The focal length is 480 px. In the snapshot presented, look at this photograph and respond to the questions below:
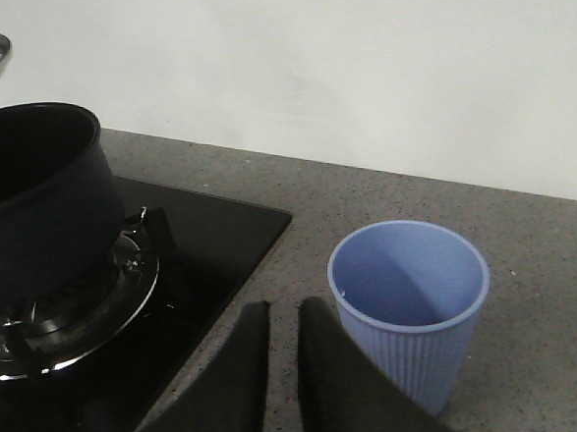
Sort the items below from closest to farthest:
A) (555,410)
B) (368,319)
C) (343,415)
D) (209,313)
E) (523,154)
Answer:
(343,415) < (368,319) < (555,410) < (209,313) < (523,154)

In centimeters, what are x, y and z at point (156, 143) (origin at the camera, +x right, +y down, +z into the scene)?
(-17.8, -9.8, 64.7)

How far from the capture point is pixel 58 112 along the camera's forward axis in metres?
0.400

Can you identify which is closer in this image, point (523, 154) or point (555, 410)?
point (555, 410)

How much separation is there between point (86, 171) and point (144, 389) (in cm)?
15.8

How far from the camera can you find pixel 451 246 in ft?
0.908

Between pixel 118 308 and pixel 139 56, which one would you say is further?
pixel 139 56

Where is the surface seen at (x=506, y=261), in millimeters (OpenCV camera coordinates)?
(179, 37, 399)

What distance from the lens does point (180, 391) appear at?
0.343 m

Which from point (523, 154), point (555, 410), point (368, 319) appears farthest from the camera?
point (523, 154)

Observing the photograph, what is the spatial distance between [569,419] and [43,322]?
36.6 centimetres

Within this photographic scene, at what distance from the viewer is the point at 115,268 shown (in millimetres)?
422

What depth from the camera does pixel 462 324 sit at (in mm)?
231

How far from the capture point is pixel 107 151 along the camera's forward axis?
643 mm

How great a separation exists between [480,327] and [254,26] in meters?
0.353

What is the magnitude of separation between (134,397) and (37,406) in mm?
69

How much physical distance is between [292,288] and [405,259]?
5.34 inches

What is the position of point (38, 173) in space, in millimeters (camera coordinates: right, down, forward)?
(-222, -38, 430)

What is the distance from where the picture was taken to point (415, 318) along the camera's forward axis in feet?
1.035

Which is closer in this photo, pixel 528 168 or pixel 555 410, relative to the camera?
pixel 555 410

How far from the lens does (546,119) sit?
41.6 cm

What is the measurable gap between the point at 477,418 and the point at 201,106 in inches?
17.70

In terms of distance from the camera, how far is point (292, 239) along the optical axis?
460 mm
